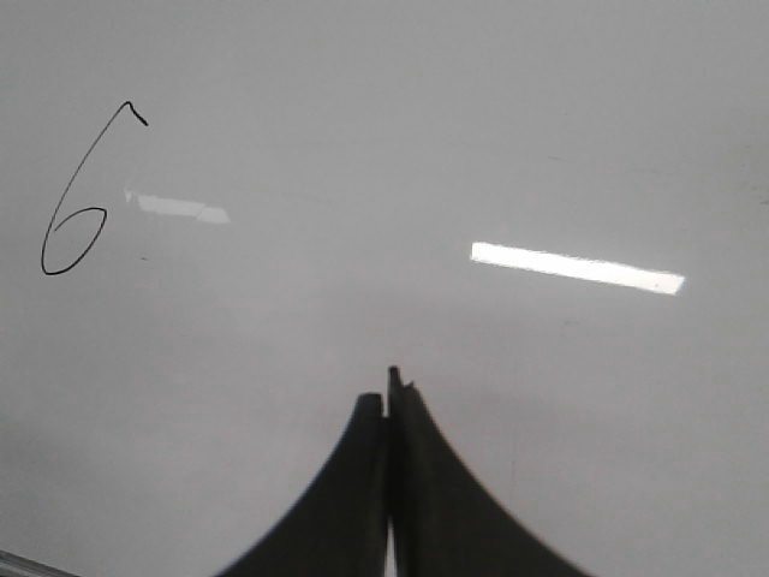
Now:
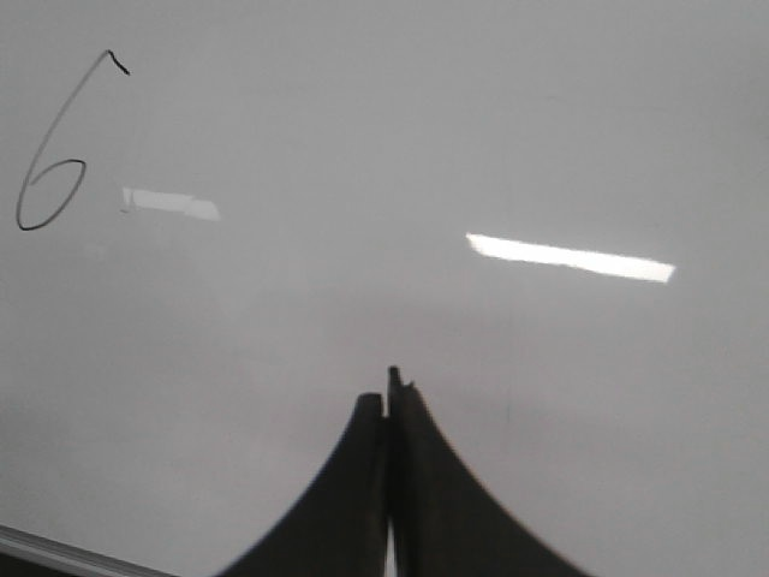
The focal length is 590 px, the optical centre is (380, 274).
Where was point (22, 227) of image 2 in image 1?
[46, 272]
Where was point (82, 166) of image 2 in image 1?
[103, 214]
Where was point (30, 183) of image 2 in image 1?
[53, 231]
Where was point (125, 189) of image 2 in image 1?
[145, 233]
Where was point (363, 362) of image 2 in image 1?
hidden
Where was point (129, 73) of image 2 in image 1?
[146, 123]
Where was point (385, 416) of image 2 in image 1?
on the gripper
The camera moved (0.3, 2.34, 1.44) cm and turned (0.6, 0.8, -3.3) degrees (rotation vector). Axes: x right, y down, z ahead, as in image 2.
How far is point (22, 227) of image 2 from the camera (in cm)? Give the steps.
Match in image 1: (46, 272)
Lens distortion: small
Without the rotation = (46, 272) rotated by (-0.6, -0.8, 3.3) degrees = (36, 259)
Parallax in y = 259 − 227 = 32 px
Pixels from centre = 259 − 274 = -15 px
Depth = (focal length × move down − pixels from centre × move ahead) ÷ parallax = (590 × 2.34 − (-15) × 1.44) ÷ 32 = (1380.6 − (-21.6)) ÷ 32 = 1402.2 ÷ 32 = 43.8 cm
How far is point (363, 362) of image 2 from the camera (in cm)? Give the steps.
Match in image 1: hidden, so can't triangulate
Depth ≈ 37.4 cm
